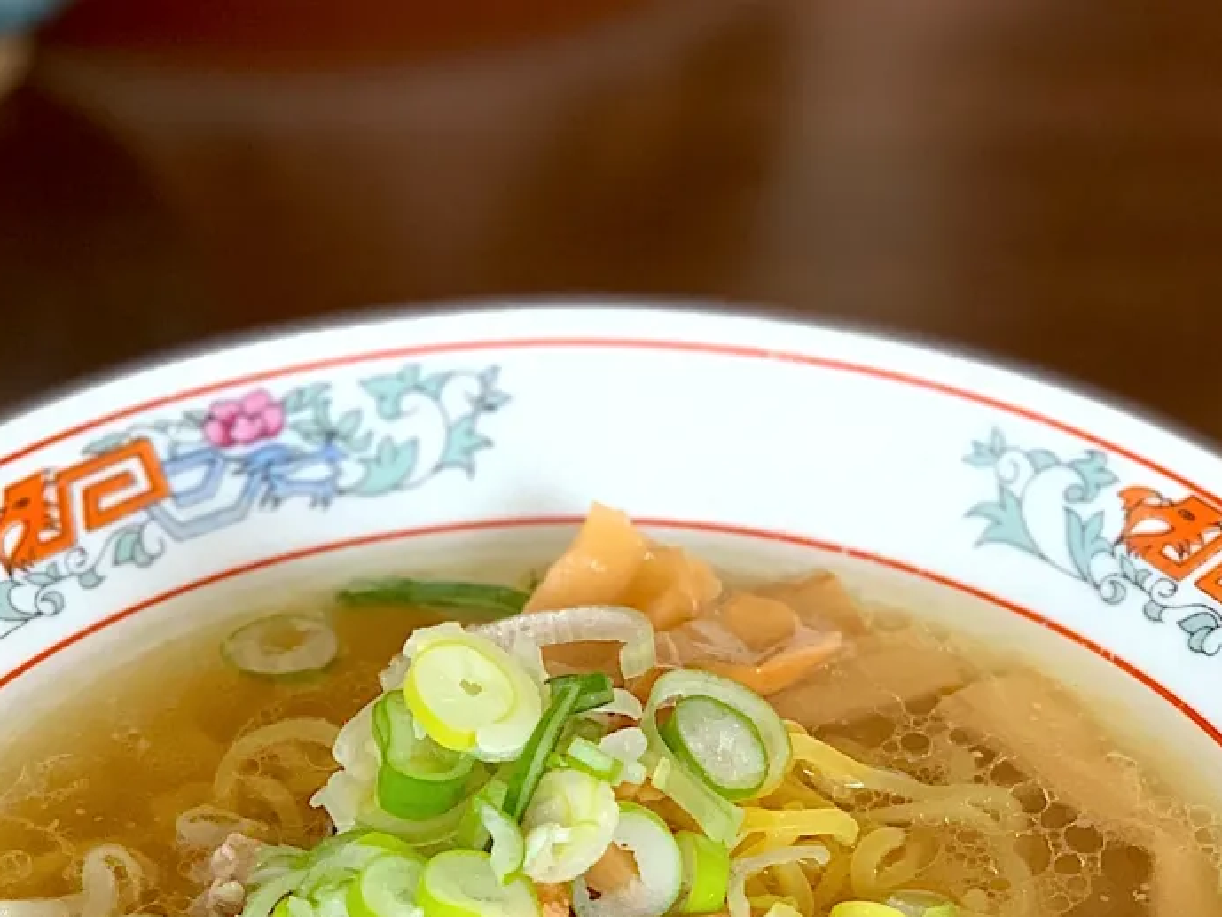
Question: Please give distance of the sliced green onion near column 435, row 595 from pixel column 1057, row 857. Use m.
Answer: approx 0.093 m

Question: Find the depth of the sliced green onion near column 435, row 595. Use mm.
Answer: Roughly 373 mm.

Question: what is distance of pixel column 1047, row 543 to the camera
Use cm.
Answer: About 36.4 cm from the camera.

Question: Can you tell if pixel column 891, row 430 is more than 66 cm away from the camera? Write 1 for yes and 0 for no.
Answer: 0

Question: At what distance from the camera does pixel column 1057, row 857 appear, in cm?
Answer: Estimated at 34.6 cm.

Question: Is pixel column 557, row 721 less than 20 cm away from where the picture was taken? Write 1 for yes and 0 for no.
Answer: 0

